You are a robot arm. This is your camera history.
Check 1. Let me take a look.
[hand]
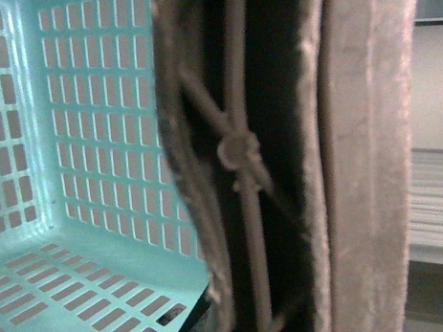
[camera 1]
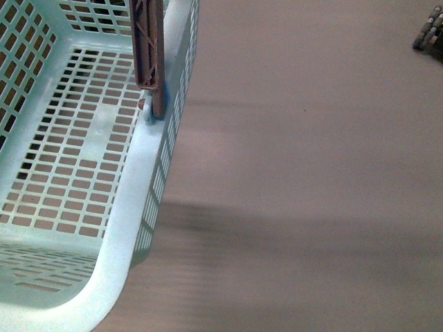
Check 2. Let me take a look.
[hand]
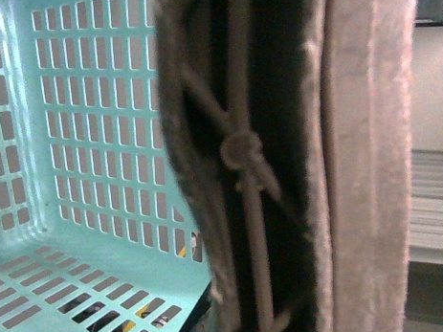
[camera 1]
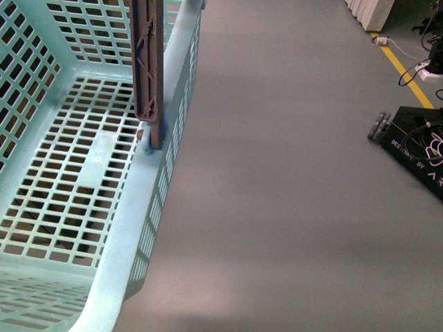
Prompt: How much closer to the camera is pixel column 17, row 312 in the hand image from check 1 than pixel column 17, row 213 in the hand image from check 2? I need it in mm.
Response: 67 millimetres.

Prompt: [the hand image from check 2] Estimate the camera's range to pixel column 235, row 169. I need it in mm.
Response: 77 millimetres.

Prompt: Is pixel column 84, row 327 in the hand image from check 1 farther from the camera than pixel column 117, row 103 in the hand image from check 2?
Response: Nope.

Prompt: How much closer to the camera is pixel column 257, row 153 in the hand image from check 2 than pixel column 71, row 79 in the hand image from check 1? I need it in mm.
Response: 227 millimetres.

